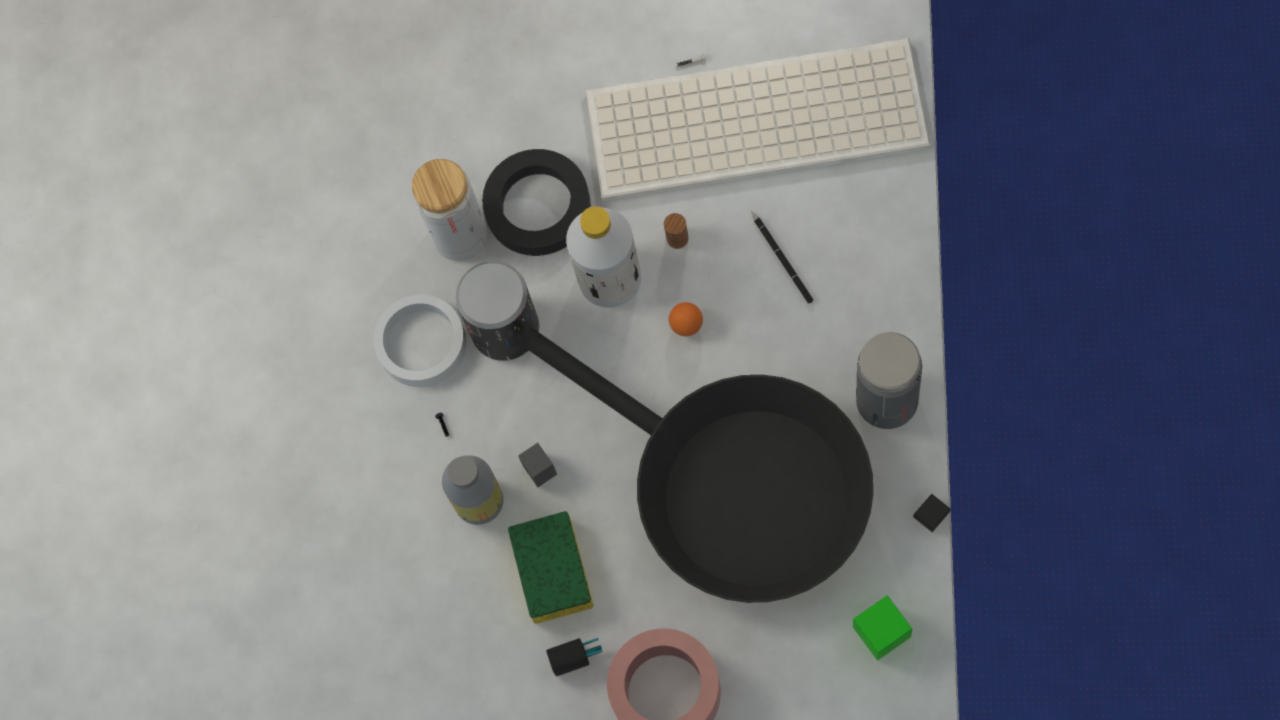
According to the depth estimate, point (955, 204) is 338 cm from the camera.
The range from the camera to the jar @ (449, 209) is 233 cm.
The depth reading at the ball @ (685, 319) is 239 cm.
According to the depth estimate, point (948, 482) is 234 cm from the camera.
